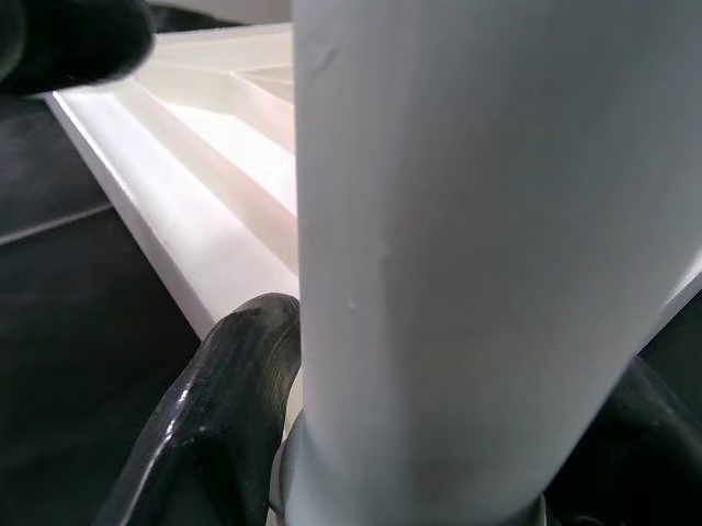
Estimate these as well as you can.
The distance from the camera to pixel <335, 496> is 2.4 inches.
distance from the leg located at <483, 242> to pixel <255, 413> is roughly 1.5 inches
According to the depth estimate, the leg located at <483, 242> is 1.9 inches from the camera.
